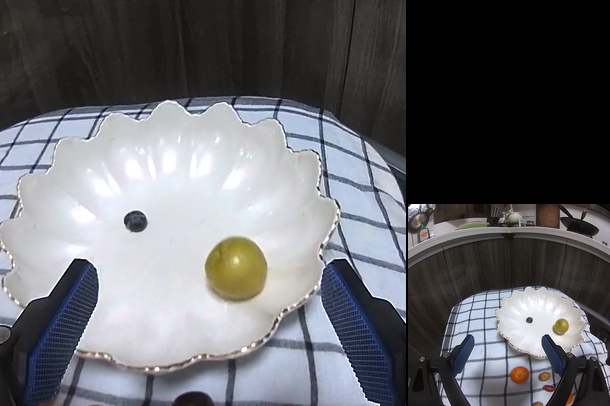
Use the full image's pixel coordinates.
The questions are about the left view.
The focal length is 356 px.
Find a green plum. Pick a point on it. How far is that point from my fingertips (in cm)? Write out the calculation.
Where the fingertips would meet: at (212, 261), depth: about 12.9 cm
Green plum: at (235, 267), depth: about 25.0 cm
Forward = object depth - fingertip depth = 25.0 - 12.9 = 12.1 cm
Right of the fingertips: about 1.8 cm
Down from the fingertips: about 3.9 cm
Straight-line distance = sqrt(forward^2 + right^2 + down^2) = sqrt(12.1^2 + 1.8^2 + 3.9^2) = 12.8 cm
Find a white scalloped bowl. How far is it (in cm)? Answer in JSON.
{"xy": [169, 142], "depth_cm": 38.3}
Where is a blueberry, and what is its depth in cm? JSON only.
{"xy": [135, 220], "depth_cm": 33.0}
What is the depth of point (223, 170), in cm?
37.0
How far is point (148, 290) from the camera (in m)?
0.28
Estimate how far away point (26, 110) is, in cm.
56.5
